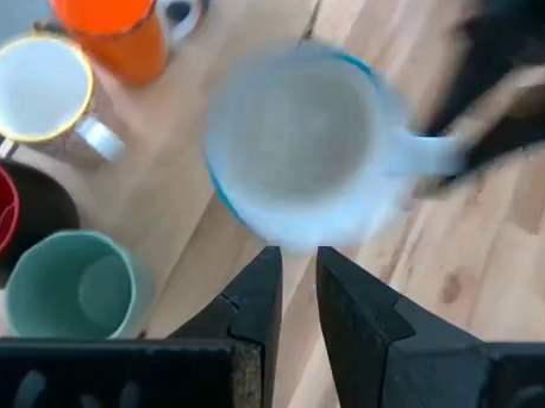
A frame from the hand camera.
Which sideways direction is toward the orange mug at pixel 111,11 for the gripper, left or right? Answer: Left
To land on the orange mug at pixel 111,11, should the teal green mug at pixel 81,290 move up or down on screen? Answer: Up
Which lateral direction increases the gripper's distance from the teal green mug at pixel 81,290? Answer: Right
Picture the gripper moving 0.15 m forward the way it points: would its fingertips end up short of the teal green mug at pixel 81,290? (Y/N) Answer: Y
